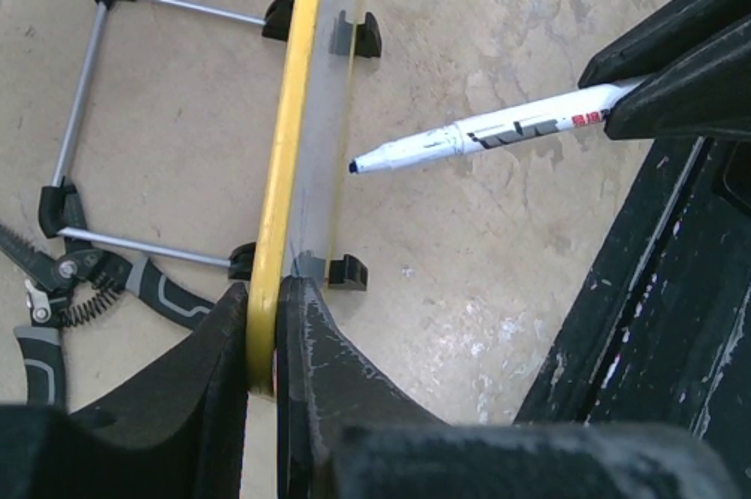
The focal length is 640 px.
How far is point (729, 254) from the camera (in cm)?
42.5
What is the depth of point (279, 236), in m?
0.129
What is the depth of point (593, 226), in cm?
41.3
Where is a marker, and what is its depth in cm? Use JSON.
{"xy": [552, 115], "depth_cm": 17.4}
